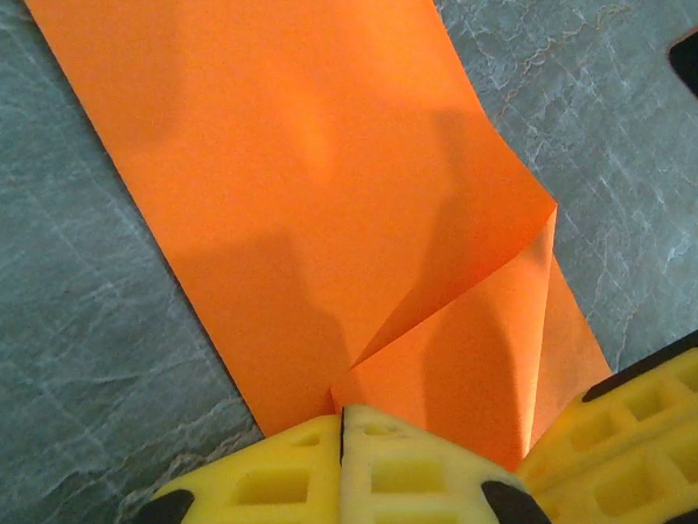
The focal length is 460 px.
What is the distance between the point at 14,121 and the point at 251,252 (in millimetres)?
46

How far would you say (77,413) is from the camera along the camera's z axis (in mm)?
74

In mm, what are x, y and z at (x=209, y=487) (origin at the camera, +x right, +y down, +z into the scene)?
(-19, 31, 63)

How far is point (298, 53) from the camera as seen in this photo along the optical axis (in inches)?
4.15

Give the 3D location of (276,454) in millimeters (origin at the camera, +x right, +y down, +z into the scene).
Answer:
(-11, 30, 72)

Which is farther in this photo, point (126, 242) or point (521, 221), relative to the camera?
point (521, 221)

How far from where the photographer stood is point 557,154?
14.9cm

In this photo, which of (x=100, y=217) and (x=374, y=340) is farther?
(x=374, y=340)

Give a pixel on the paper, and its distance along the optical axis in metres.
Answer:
[326, 156], 0.104 metres

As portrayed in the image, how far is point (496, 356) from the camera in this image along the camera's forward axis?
11.0 centimetres

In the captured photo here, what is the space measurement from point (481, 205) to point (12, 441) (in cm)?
11.3

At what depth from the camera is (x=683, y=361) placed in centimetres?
9.5

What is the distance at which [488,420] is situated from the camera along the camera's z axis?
0.353 ft

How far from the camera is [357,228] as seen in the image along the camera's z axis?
10.5 centimetres

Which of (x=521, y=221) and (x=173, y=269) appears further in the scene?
(x=521, y=221)

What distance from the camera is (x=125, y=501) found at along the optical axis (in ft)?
0.245

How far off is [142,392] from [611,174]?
163 millimetres

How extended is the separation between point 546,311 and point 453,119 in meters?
0.061
